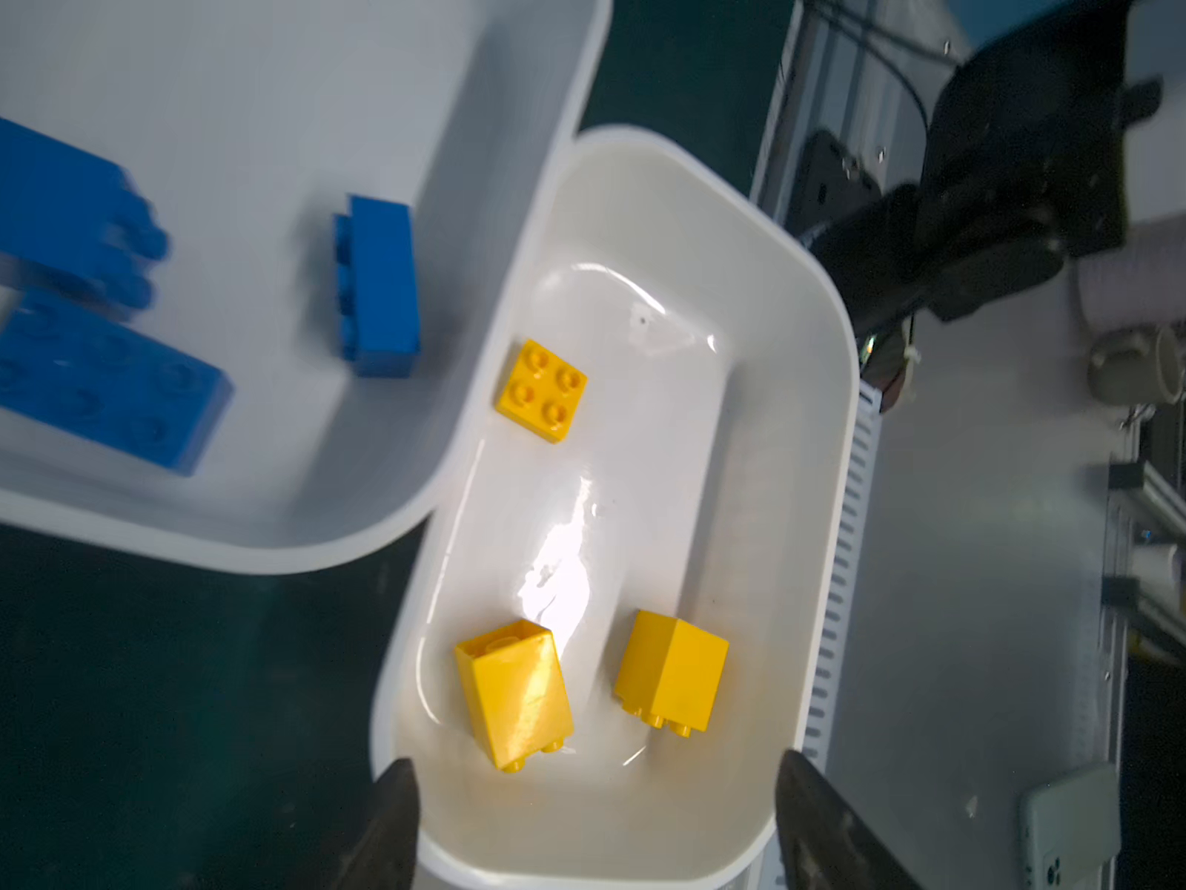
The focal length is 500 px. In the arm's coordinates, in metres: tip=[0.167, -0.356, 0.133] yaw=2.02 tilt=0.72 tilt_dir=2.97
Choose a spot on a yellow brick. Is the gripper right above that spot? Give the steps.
Yellow brick: pixel (508, 665)
Spot straight below the gripper: (475, 669)
Offset right in the picture: about 0.011 m
Offset up in the picture: about 0.000 m
Picture right, in the arm's axes = (cos(yaw), sin(yaw)) = (cos(2.02), sin(2.02)) = (-0.434, 0.901)
Picture up, in the arm's axes = (-sin(yaw), cos(yaw)) = (-0.901, -0.434)
Move = offset right * picture right + offset up * picture up = 0.011 * (-0.434, 0.901) + 0.000 * (-0.901, -0.434) = (-0.005, 0.010) m
Target = tip + move = (0.167, -0.356) + (-0.005, 0.010) = (0.162, -0.346) m
Length of the move = sqrt((-0.005)^2 + 0.010^2) = 0.011 m
Lined up (within 0.02 m)? 0.011 < 0.02, so yes
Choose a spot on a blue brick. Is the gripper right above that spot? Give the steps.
Blue brick: pixel (68, 368)
Spot straight below the gripper: (475, 669)
Offset right in the picture: about -0.109 m
Offset up in the picture: about 0.084 m
Picture right, in the arm's axes = (cos(yaw), sin(yaw)) = (cos(2.02), sin(2.02)) = (-0.434, 0.901)
Picture up, in the arm's axes = (-sin(yaw), cos(yaw)) = (-0.901, -0.434)
Move = offset right * picture right + offset up * picture up = -0.109 * (-0.434, 0.901) + 0.084 * (-0.901, -0.434) = (-0.028, -0.135) m
Target = tip + move = (0.167, -0.356) + (-0.028, -0.135) = (0.139, -0.491) m
Length of the move = sqrt((-0.028)^2 + (-0.135)^2) = 0.138 m
Lined up (within 0.02 m)? 0.138 >= 0.02, so no
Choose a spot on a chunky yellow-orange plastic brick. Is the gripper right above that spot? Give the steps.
Chunky yellow-orange plastic brick: pixel (542, 391)
Spot straight below the gripper: (475, 669)
Offset right in the picture: about 0.029 m
Offset up in the picture: about 0.097 m
Picture right, in the arm's axes = (cos(yaw), sin(yaw)) = (cos(2.02), sin(2.02)) = (-0.434, 0.901)
Picture up, in the arm's axes = (-sin(yaw), cos(yaw)) = (-0.901, -0.434)
Move = offset right * picture right + offset up * picture up = 0.029 * (-0.434, 0.901) + 0.097 * (-0.901, -0.434) = (-0.100, -0.016) m
Target = tip + move = (0.167, -0.356) + (-0.100, -0.016) = (0.067, -0.372) m
Length of the move = sqrt((-0.100)^2 + (-0.016)^2) = 0.101 m
Lined up (within 0.02 m)? 0.101 >= 0.02, so no
